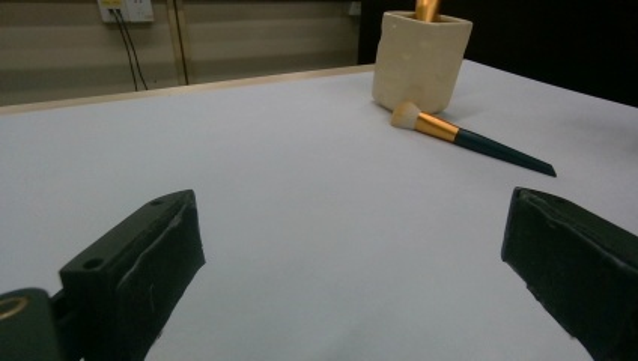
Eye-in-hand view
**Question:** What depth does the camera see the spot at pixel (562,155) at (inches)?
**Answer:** 13.7 in

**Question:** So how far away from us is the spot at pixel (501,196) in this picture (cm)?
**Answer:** 27.6 cm

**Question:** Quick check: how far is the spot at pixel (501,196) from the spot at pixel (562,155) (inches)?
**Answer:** 5.3 in

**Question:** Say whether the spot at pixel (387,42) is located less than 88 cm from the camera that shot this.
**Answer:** yes

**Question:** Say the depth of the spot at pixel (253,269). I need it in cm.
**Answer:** 19.4 cm

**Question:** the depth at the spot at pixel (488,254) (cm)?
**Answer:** 21.7 cm

